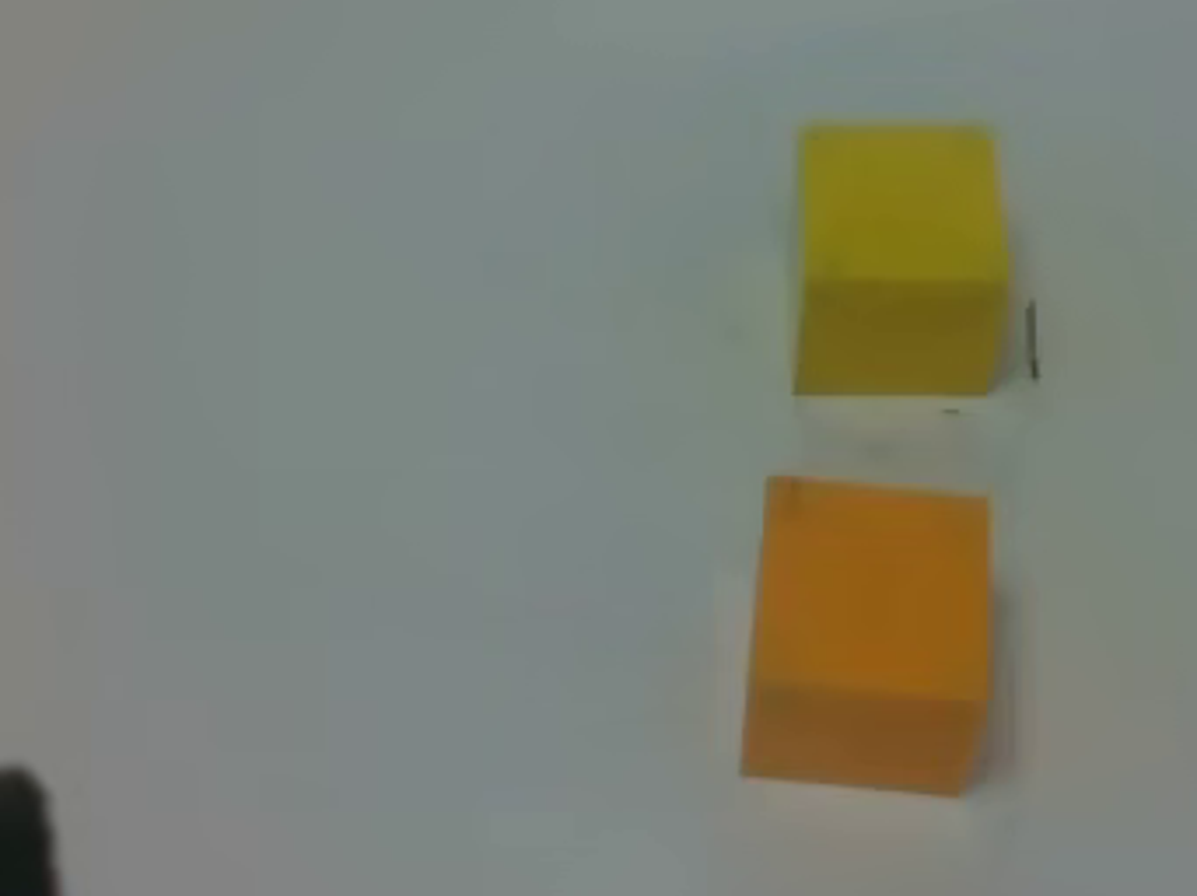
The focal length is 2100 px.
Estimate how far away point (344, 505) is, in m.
0.410
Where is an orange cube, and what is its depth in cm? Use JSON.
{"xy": [873, 635], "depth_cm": 35.6}
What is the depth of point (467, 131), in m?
0.474
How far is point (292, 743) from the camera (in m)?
0.379
